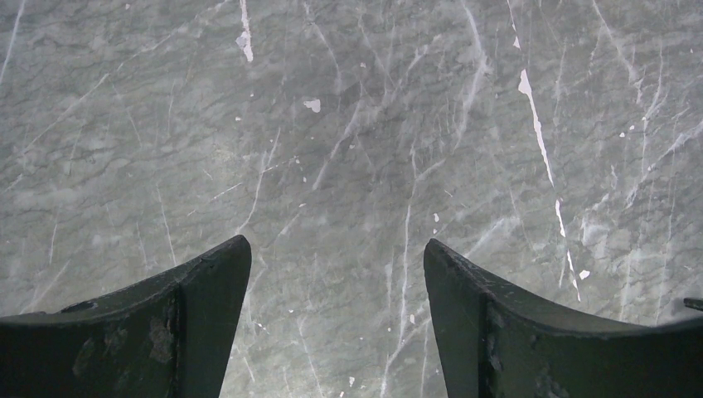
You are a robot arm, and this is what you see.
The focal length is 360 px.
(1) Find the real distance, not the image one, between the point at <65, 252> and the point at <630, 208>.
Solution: That's roughly 46.2 cm.
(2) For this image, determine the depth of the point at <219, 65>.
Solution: 29.7 cm.
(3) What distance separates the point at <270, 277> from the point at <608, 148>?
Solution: Roughly 29.9 cm.
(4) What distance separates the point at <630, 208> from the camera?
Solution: Its depth is about 29.3 cm.
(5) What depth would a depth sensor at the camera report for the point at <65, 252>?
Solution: It's 28.4 cm away.
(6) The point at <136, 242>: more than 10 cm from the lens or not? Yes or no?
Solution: Yes
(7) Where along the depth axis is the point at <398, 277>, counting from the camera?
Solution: 28.6 cm from the camera.
